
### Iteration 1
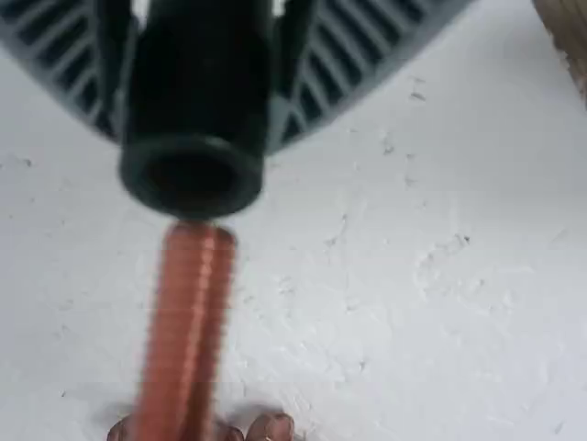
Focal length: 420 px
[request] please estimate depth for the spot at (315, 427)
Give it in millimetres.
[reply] Roughly 203 mm.
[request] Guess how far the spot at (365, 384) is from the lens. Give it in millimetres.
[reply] Roughly 214 mm.

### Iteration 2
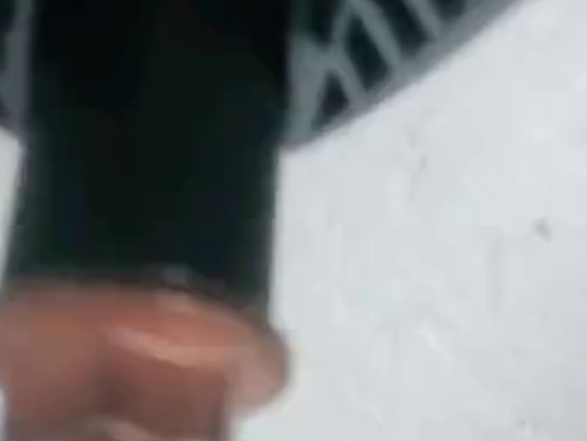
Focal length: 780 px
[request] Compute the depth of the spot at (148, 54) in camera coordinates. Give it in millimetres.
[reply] Roughly 107 mm.

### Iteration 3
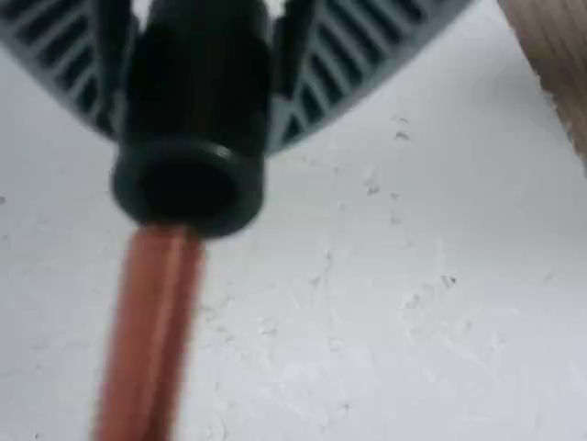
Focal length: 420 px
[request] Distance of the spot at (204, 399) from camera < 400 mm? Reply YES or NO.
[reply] YES.

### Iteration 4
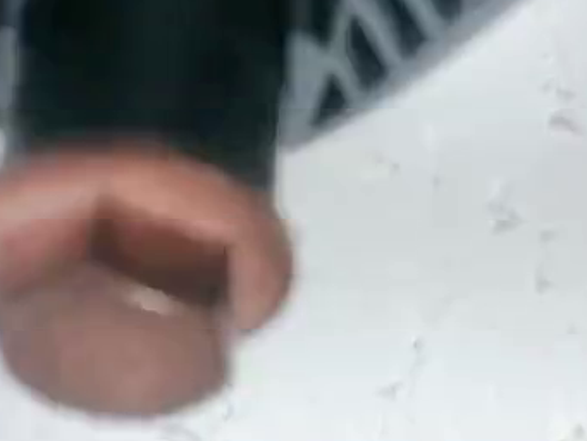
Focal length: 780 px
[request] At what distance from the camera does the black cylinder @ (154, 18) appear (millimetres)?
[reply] Roughly 104 mm.
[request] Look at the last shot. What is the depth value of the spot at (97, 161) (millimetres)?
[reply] Roughly 94 mm.
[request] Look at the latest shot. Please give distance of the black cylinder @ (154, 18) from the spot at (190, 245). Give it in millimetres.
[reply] Roughly 31 mm.
